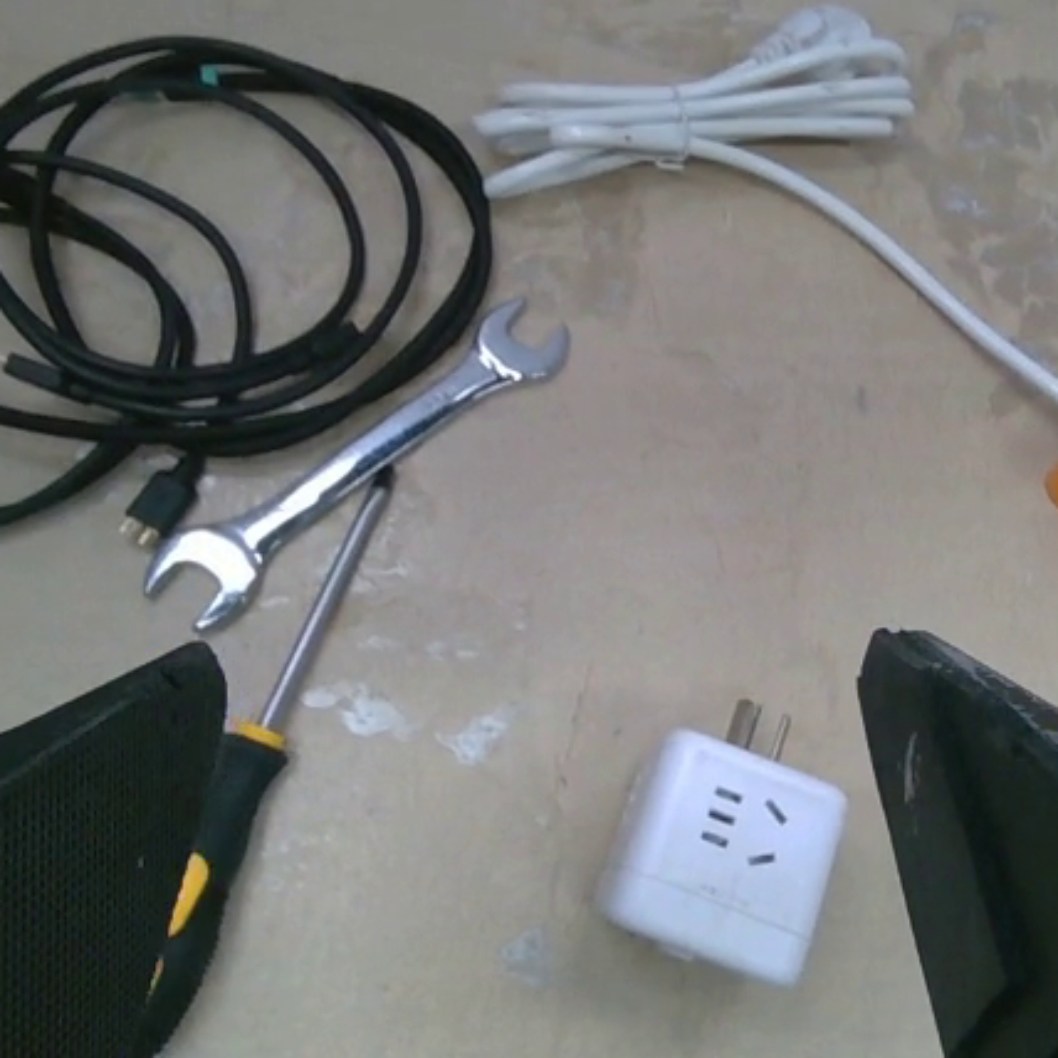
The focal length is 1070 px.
Sweeping your eyes across from the left edge, would the white cube adapter be seen after or before the midpoint?
Answer:
After
Looking at a transparency of this image from the side where it reads correctly, is the white cube adapter to the left or right?
Answer:
Right
